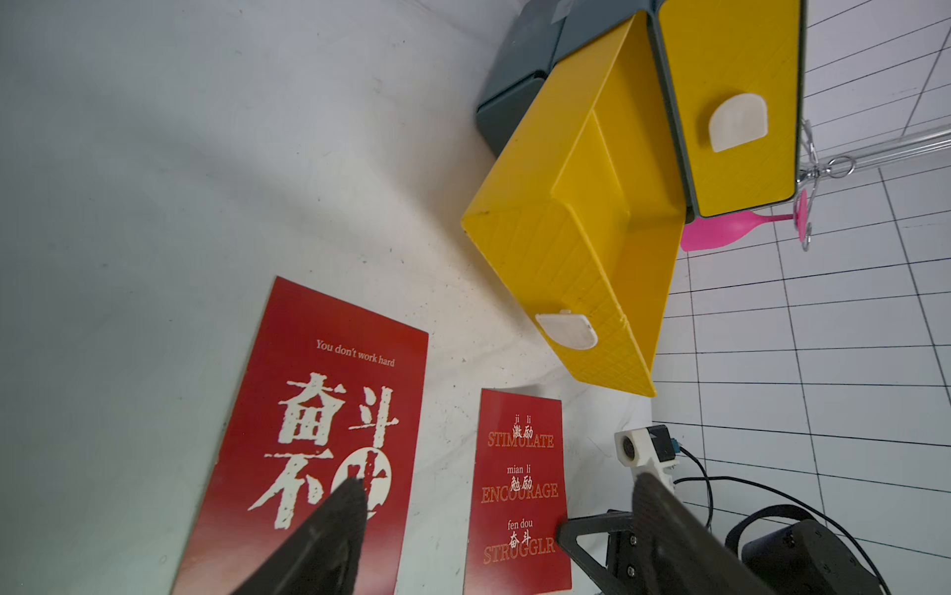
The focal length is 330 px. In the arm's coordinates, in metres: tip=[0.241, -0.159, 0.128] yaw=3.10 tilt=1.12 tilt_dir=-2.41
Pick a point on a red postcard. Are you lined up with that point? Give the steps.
Red postcard: at (325, 416)
Going straight down, the gripper lands at: (298, 444)
Error right in the picture: about 0.013 m
Error up in the picture: about 0.011 m
Picture right, in the arm's axes = (cos(yaw), sin(yaw)) = (cos(3.10), sin(3.10)) = (-0.999, 0.042)
Picture up, in the arm's axes = (-sin(yaw), cos(yaw)) = (-0.042, -0.999)
Move = error right * picture right + error up * picture up = 0.013 * (-0.999, 0.042) + 0.011 * (-0.042, -0.999) = (-0.013, -0.010) m
Goal = tip + move = (0.241, -0.159) + (-0.013, -0.010) = (0.228, -0.169) m
Distance to move = sqrt((-0.013)^2 + (-0.010)^2) = 0.016 m
Lined up (within 0.02 m)? 0.016 < 0.02, so yes
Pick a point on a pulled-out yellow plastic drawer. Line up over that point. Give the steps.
Pulled-out yellow plastic drawer: at (572, 219)
Going straight down, the gripper lands at: (298, 444)
Error right in the picture: about 0.050 m
Error up in the picture: about 0.091 m
Picture right, in the arm's axes = (cos(yaw), sin(yaw)) = (cos(3.10), sin(3.10)) = (-0.999, 0.042)
Picture up, in the arm's axes = (-sin(yaw), cos(yaw)) = (-0.042, -0.999)
Move = error right * picture right + error up * picture up = 0.050 * (-0.999, 0.042) + 0.091 * (-0.042, -0.999) = (-0.054, -0.089) m
Goal = tip + move = (0.241, -0.159) + (-0.054, -0.089) = (0.187, -0.248) m
Distance to move = sqrt((-0.054)^2 + (-0.089)^2) = 0.104 m
Lined up already (within 0.02 m)? 0.104 >= 0.02, so no
